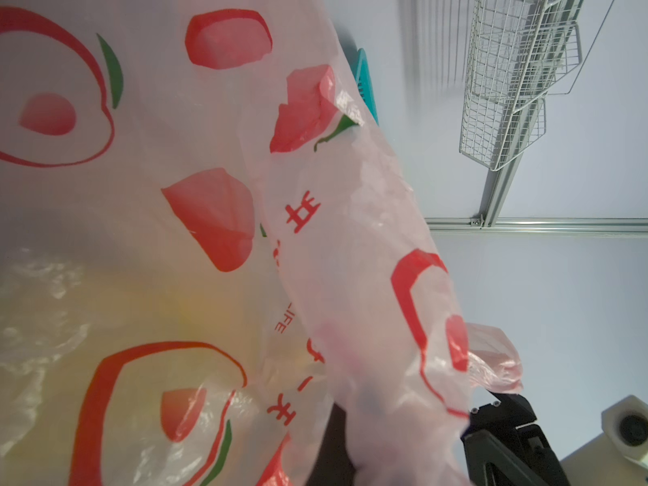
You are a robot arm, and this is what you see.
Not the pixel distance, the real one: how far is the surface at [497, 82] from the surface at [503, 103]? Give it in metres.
0.039 metres
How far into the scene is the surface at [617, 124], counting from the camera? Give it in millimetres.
465 millimetres
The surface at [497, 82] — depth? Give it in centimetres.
44.9 centimetres
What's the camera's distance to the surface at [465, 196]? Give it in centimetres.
73.4 centimetres
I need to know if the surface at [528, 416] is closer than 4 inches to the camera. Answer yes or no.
no
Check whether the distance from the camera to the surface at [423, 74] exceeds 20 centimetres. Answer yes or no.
yes
